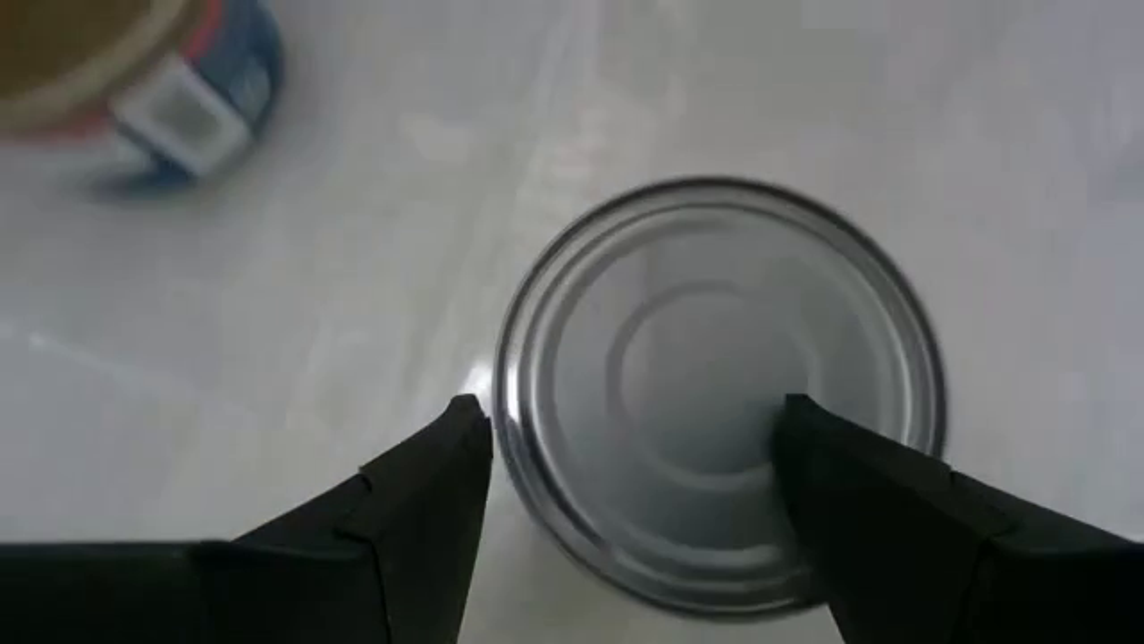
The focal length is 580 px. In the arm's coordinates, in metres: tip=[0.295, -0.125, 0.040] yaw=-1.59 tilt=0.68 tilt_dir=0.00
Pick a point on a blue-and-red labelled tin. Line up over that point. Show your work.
Blue-and-red labelled tin: pixel (172, 122)
Going straight down, the gripper lands at: (631, 429)
Gap right in the picture: about -0.116 m
Gap up in the picture: about 0.082 m
Picture right, in the arm's axes = (cos(yaw), sin(yaw)) = (cos(-1.59), sin(-1.59)) = (-0.019, -1.000)
Picture up, in the arm's axes = (-sin(yaw), cos(yaw)) = (1.000, -0.019)
Move = gap right * picture right + gap up * picture up = -0.116 * (-0.019, -1.000) + 0.082 * (1.000, -0.019) = (0.084, 0.114) m
Goal = tip + move = (0.295, -0.125) + (0.084, 0.114) = (0.379, -0.011) m
Length of the move = sqrt(0.084^2 + 0.114^2) = 0.142 m
Lined up before moving (within 0.02 m)? 0.142 >= 0.02, so no
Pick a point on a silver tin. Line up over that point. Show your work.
Silver tin: pixel (712, 301)
Going straight down, the gripper lands at: (631, 429)
Gap right in the picture: about 0.016 m
Gap up in the picture: about 0.024 m
Picture right, in the arm's axes = (cos(yaw), sin(yaw)) = (cos(-1.59), sin(-1.59)) = (-0.019, -1.000)
Picture up, in the arm's axes = (-sin(yaw), cos(yaw)) = (1.000, -0.019)
Move = gap right * picture right + gap up * picture up = 0.016 * (-0.019, -1.000) + 0.024 * (1.000, -0.019) = (0.024, -0.016) m
Goal = tip + move = (0.295, -0.125) + (0.024, -0.016) = (0.319, -0.141) m
Length of the move = sqrt(0.024^2 + (-0.016)^2) = 0.029 m
Lined up before moving (within 0.02 m)? 0.029 >= 0.02, so no
